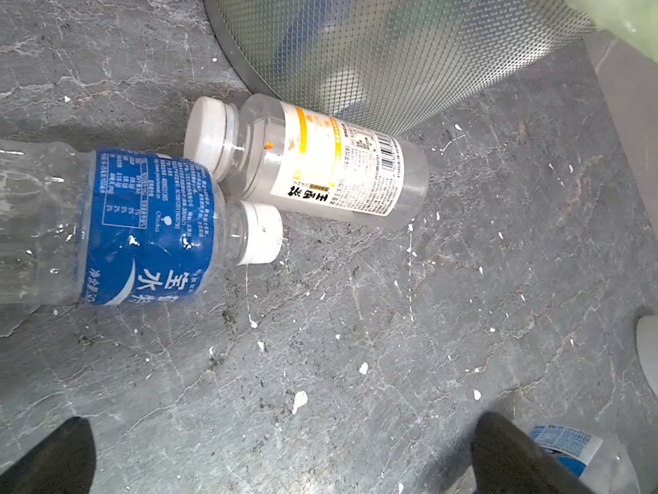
- Tell me the distance from the camera to the spot at (x=468, y=90). Measure in cm.
- about 24.4 centimeters
- Next, the distance between the spot at (x=472, y=397) and the spot at (x=468, y=90). Measure in cm.
- about 21.3 centimeters
- Give me the depth of the spot at (x=31, y=429). Measure in cm.
- about 16.0 centimeters
- 10 centimeters: is the spot at (x=472, y=397) farther than that from the camera?
- yes
